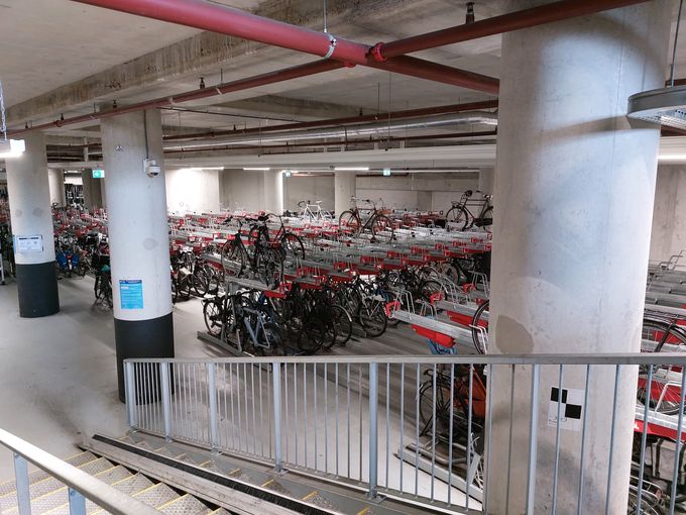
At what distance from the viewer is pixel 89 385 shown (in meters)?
6.88

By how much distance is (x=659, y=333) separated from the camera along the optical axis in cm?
556

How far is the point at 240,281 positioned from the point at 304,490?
15.5 feet

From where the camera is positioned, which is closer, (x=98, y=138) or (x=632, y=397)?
(x=632, y=397)

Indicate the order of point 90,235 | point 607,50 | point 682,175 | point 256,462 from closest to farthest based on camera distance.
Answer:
1. point 607,50
2. point 256,462
3. point 682,175
4. point 90,235

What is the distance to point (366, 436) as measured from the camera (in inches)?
214

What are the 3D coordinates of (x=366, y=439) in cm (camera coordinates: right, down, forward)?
(25, 195, 540)

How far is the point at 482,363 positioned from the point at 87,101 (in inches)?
238

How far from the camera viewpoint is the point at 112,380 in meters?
7.07

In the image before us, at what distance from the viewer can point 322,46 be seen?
2.54 metres

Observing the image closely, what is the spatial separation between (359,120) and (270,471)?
5480mm

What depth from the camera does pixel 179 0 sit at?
6.39ft

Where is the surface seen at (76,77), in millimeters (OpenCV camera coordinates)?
(-3273, -2209, 6191)

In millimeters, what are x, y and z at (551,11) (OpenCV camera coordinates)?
(900, -1062, 2182)

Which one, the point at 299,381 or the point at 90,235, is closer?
the point at 299,381

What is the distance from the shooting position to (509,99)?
2.60 m

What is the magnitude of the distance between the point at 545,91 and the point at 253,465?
130 inches

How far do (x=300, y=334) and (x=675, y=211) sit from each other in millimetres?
8613

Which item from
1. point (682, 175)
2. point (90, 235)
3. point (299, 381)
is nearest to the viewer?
point (299, 381)

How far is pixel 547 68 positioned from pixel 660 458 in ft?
15.3

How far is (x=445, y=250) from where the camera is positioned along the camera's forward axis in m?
9.68

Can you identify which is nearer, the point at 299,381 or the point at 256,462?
the point at 256,462

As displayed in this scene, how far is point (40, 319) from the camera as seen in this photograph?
1002 centimetres
